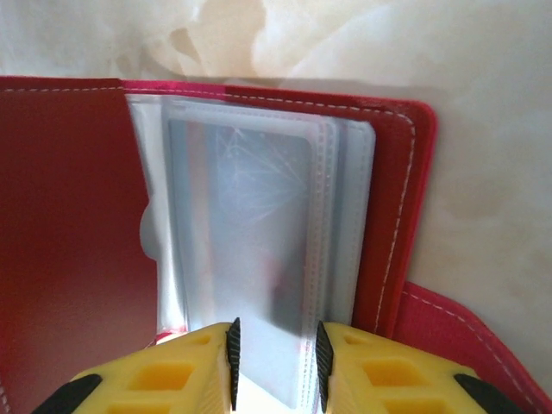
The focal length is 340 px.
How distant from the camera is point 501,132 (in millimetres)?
62

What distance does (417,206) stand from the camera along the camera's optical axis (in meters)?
0.075

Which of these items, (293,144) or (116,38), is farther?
(116,38)

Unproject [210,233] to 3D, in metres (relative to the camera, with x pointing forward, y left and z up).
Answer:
(0.121, 0.023, -0.008)

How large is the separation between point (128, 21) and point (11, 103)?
0.060 metres

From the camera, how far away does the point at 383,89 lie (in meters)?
0.073

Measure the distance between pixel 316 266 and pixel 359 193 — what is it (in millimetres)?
24

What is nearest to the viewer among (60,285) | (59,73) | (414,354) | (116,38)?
(414,354)

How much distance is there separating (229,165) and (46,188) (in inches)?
1.97

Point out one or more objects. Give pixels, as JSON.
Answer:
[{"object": "clear pockets", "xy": [260, 216]}]

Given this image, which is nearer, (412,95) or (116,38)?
(412,95)

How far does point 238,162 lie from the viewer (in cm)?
10.1

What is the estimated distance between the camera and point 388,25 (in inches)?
2.71

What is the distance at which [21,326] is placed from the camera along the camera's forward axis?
0.297ft

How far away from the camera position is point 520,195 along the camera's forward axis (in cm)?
6.3

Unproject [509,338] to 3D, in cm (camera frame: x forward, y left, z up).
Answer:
(7.2, -5.0, -2.7)

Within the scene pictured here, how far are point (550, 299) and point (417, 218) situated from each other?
2.9cm

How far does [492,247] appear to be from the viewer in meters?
0.069
